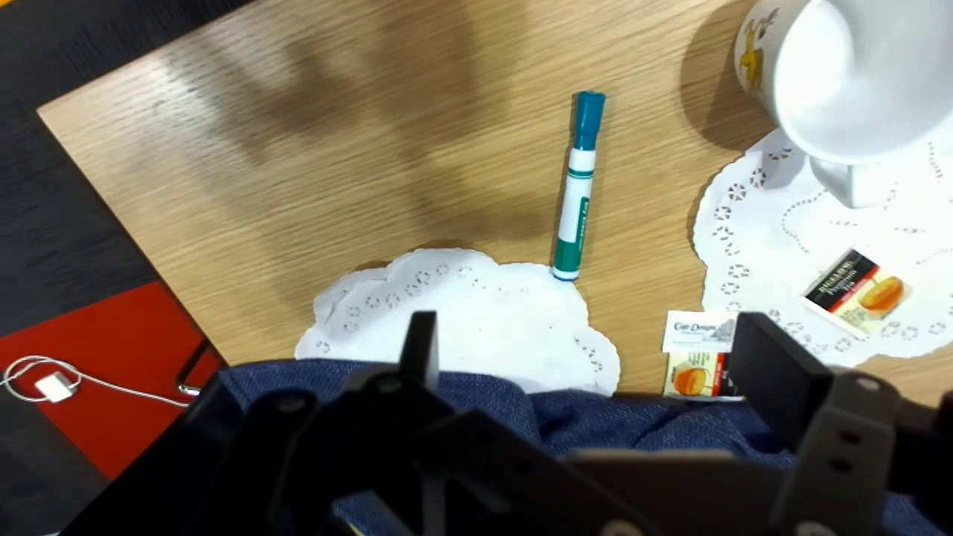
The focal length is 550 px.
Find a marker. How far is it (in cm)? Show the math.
Pixel: (575, 194)
Endpoints: (564, 280), (592, 92)
Span in pixels = sqrt((592 - 564)^2 + (280 - 92)^2) = 190 px
Physical span ≈ 12.9 cm
Depth = focal length * physical span / span in pixels = 550 * 12.9 / 190 = 37.3 cm
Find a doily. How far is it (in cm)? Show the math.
Pixel: (484, 313)
Endpoints: (319, 294), (606, 337)
Span in pixels = sqrt((606 - 319)^2 + (337 - 294)^2) = 290 px
Physical span ≈ 22.8 cm
Depth = focal length * physical span / span in pixels = 550 * 22.8 / 290 = 43.2 cm
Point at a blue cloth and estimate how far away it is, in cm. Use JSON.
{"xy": [633, 420], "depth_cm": 45.0}
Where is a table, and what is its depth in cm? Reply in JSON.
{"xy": [260, 224], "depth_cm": 40.1}
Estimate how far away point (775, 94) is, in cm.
26.6
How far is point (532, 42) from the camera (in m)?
0.331
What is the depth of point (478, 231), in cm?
39.5
